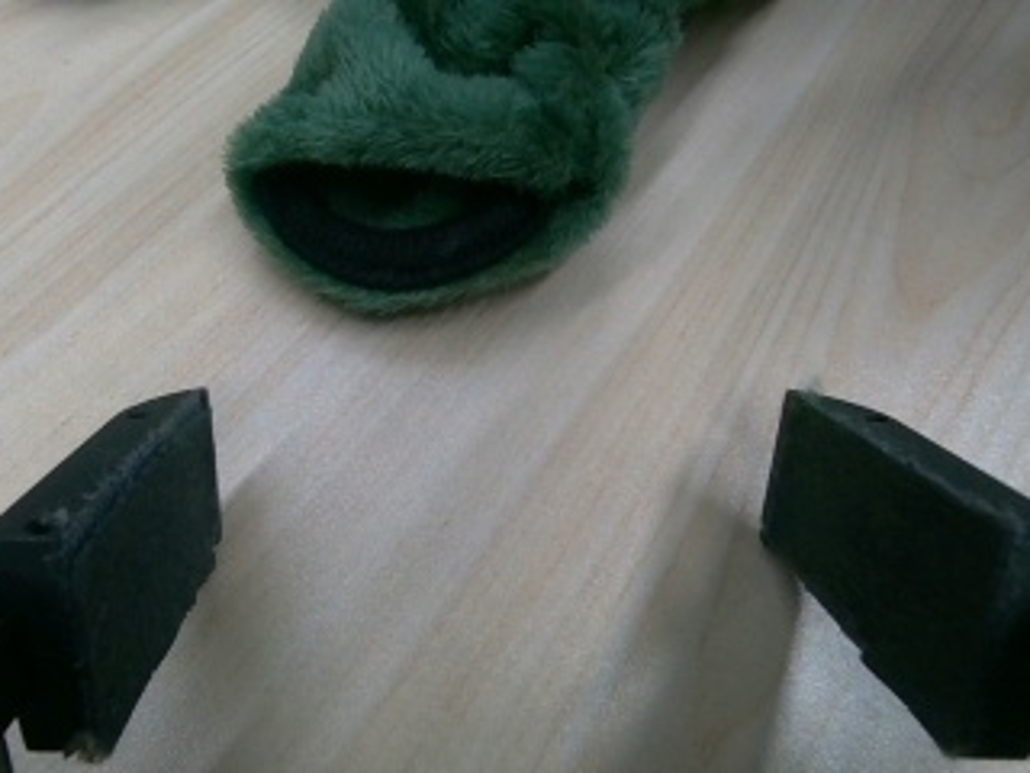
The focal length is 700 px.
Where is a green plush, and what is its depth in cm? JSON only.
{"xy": [429, 159], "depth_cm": 10.4}
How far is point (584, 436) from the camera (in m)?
0.11
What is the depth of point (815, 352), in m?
0.12
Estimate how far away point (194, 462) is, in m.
0.08
